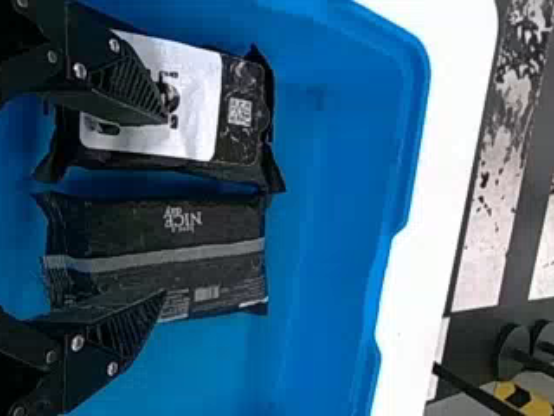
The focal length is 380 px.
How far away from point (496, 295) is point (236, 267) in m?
2.069

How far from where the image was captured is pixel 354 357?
0.820ft

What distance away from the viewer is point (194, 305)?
8.72 inches

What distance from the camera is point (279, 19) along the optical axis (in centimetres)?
19.0

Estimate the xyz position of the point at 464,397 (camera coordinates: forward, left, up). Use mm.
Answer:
(1883, -970, -981)

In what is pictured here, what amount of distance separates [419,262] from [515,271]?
1.969 metres

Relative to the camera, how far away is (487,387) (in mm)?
1989

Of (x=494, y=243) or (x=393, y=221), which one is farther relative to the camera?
(x=494, y=243)

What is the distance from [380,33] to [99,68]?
0.506 feet

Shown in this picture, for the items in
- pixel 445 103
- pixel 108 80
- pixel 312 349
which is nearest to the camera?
pixel 108 80

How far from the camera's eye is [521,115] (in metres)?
1.749

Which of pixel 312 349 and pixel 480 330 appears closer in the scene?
pixel 312 349

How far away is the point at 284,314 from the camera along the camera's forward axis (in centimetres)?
29.3

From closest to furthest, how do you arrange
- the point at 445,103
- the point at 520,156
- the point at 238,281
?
the point at 238,281, the point at 445,103, the point at 520,156

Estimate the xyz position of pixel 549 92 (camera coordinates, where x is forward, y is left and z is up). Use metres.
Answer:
(1.842, -1.397, 0.591)

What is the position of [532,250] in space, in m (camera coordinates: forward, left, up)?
(2.008, -1.419, -0.237)

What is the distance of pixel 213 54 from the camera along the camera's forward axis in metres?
0.195

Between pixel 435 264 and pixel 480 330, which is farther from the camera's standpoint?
pixel 480 330

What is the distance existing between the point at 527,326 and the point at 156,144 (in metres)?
2.567

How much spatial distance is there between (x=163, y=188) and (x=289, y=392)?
0.186 m

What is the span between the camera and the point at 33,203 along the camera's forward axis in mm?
196

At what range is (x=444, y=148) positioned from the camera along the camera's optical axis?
1.183ft

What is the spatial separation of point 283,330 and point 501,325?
2136 millimetres
